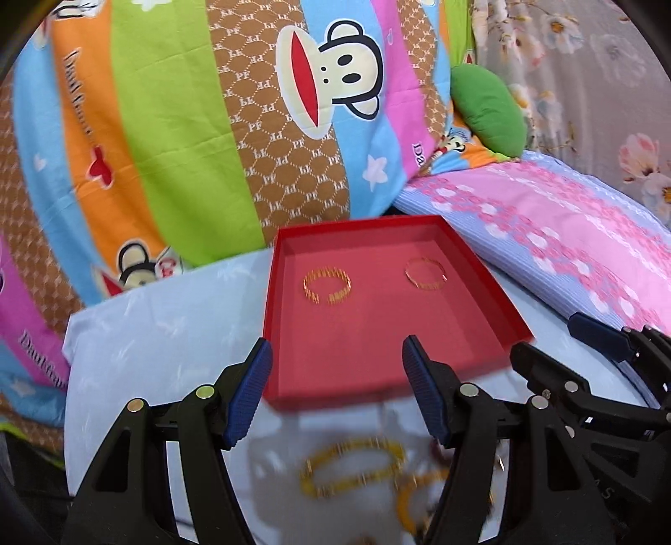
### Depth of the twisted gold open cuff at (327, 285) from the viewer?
It's 32.6 centimeters away.

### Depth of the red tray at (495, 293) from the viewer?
It's 24.1 centimeters away.

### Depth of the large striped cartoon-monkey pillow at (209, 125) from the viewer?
It's 26.6 centimeters away.

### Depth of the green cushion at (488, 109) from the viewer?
It's 54.9 centimeters away.

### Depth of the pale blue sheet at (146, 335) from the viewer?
It's 27.3 centimeters away.

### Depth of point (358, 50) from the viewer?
It's 29.7 centimeters away.

